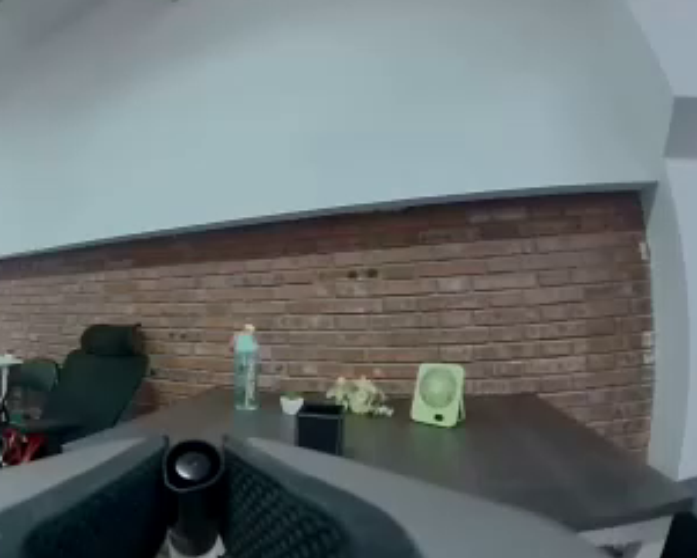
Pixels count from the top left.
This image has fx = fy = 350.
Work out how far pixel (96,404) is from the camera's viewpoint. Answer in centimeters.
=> roughly 111 centimeters
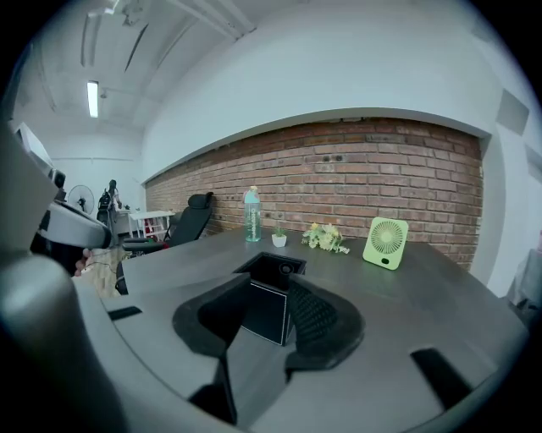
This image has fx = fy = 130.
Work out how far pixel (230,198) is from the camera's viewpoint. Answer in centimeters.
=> roughly 108 centimeters
